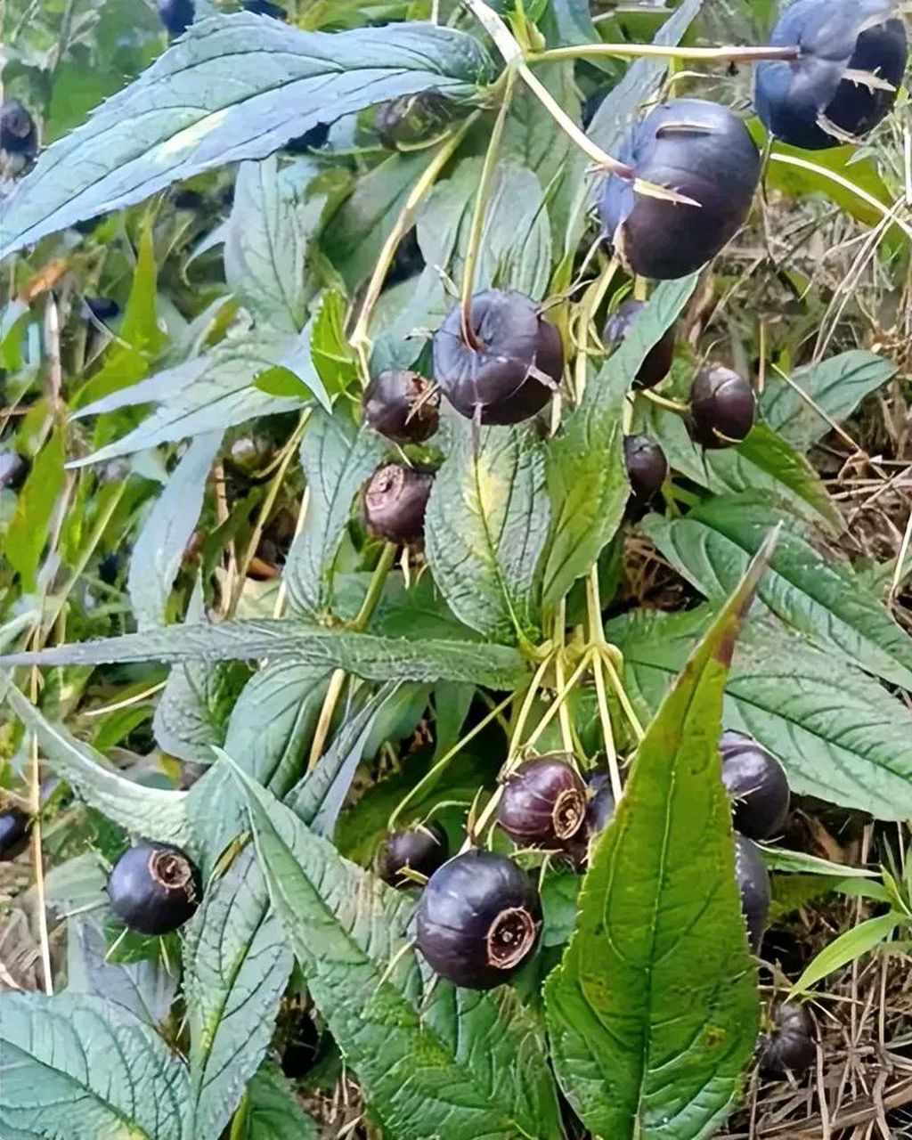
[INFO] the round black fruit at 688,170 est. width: 2 centimetres
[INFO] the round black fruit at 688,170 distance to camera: 19 centimetres
